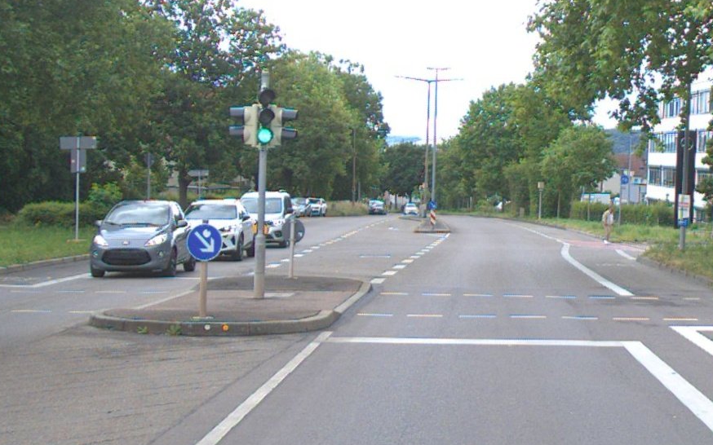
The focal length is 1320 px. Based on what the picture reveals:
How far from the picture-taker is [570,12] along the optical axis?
27521mm

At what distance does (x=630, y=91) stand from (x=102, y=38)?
734 inches

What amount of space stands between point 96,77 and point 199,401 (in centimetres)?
3231

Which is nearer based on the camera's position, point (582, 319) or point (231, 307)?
point (582, 319)

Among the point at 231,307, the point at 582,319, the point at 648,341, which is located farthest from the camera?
the point at 231,307

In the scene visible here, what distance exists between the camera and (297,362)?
41.4 ft

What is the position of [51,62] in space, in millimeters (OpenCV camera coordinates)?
(-9282, -4694, 41611)

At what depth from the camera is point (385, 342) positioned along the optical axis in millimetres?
14383

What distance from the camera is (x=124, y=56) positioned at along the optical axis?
4257 cm

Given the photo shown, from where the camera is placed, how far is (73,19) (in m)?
44.0

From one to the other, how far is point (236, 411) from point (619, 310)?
33.3 feet

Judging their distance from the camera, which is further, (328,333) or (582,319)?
(582,319)

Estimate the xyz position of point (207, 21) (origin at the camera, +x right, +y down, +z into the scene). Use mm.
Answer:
(-8879, -11500, 80475)

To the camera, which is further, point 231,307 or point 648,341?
point 231,307

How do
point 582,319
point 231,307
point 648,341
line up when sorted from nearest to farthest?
point 648,341, point 582,319, point 231,307

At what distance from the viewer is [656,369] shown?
12039 mm

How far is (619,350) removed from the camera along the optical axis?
13.6m

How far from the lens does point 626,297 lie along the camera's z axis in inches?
824

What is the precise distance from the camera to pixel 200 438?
28.6 ft

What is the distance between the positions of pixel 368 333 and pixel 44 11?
99.7ft

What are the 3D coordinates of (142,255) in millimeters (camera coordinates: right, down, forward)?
(-4108, 613, 26099)

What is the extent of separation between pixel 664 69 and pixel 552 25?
21.1ft

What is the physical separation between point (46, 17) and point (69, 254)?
14.7 m
